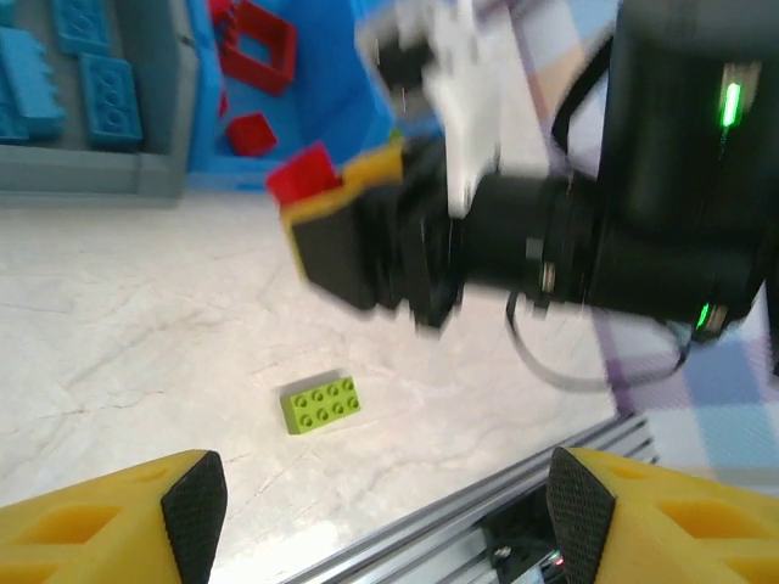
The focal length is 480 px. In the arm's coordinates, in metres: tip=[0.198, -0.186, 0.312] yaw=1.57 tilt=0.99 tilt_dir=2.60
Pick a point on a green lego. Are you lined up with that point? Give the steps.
Green lego: pixel (309, 410)
Going straight down, the gripper lands at: (107, 466)
Gap right in the image ~ 0.138 m
Gap up in the image ~ 0.043 m
Image right, in the arm's axes = (cos(yaw), sin(yaw)) = (cos(1.57), sin(1.57)) = (0.001, 1.000)
Image up, in the arm's axes = (-sin(yaw), cos(yaw)) = (-1.000, 0.001)
Move = gap right * image right + gap up * image up = 0.138 * (0.001, 1.000) + 0.043 * (-1.000, 0.001) = (-0.043, 0.138) m
New position = tip + move = (0.198, -0.186) + (-0.043, 0.138) = (0.155, -0.048) m
Length of the move = sqrt((-0.043)**2 + 0.138**2) = 0.145 m
Lined up (within 0.02 m)? 0.145 >= 0.02, so no
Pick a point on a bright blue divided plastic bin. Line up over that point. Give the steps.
Bright blue divided plastic bin: pixel (331, 104)
Going straight down, the gripper lands at: (107, 466)
Gap right in the image ~ 0.122 m
Gap up in the image ~ 0.315 m
Image right, in the arm's axes = (cos(yaw), sin(yaw)) = (cos(1.57), sin(1.57)) = (0.001, 1.000)
Image up, in the arm's axes = (-sin(yaw), cos(yaw)) = (-1.000, 0.001)
Move = gap right * image right + gap up * image up = 0.122 * (0.001, 1.000) + 0.315 * (-1.000, 0.001) = (-0.315, 0.122) m
New position = tip + move = (0.198, -0.186) + (-0.315, 0.122) = (-0.117, -0.064) m
Length of the move = sqrt((-0.315)**2 + 0.122**2) = 0.338 m
Lined up before the move (within 0.02 m)? 0.338 >= 0.02, so no
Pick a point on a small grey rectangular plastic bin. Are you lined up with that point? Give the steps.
Small grey rectangular plastic bin: pixel (150, 31)
Going straight down, the gripper lands at: (107, 466)
Gap right in the image ~ -0.034 m (measured parallel to the ground, though from here the point appears right of the landing spot)
Gap up in the image ~ 0.292 m
Image right, in the arm's axes = (cos(yaw), sin(yaw)) = (cos(1.57), sin(1.57)) = (0.001, 1.000)
Image up, in the arm's axes = (-sin(yaw), cos(yaw)) = (-1.000, 0.001)
Move = gap right * image right + gap up * image up = -0.034 * (0.001, 1.000) + 0.292 * (-1.000, 0.001) = (-0.292, -0.034) m
New position = tip + move = (0.198, -0.186) + (-0.292, -0.034) = (-0.094, -0.220) m
Length of the move = sqrt((-0.292)**2 + (-0.034)**2) = 0.294 m
Lined up (within 0.02 m)? 0.294 >= 0.02, so no
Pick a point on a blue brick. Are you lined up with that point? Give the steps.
Blue brick: pixel (106, 78)
Going straight down, the gripper lands at: (107, 466)
Gap right in the image ~ -0.051 m
Gap up in the image ~ 0.272 m
Image right, in the arm's axes = (cos(yaw), sin(yaw)) = (cos(1.57), sin(1.57)) = (0.001, 1.000)
Image up, in the arm's axes = (-sin(yaw), cos(yaw)) = (-1.000, 0.001)
Move = gap right * image right + gap up * image up = -0.051 * (0.001, 1.000) + 0.272 * (-1.000, 0.001) = (-0.272, -0.051) m
New position = tip + move = (0.198, -0.186) + (-0.272, -0.051) = (-0.074, -0.237) m
Length of the move = sqrt((-0.272)**2 + (-0.051)**2) = 0.277 m
Lined up (within 0.02 m)? 0.277 >= 0.02, so no
